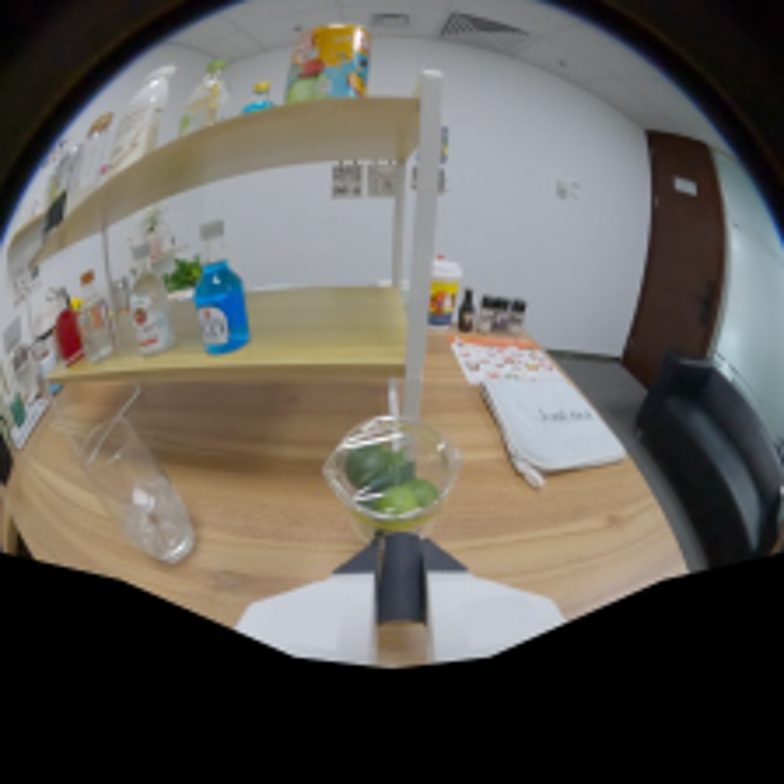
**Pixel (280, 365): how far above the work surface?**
Its height is 15.8 cm.

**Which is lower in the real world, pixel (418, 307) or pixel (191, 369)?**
Pixel (191, 369) is lower.

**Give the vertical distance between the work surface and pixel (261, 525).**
Its height is 0.0 cm.

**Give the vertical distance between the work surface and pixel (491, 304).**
It's 6.4 cm up.

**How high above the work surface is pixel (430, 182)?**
It's 27.2 cm up.

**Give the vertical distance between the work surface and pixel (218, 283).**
Its height is 21.3 cm.

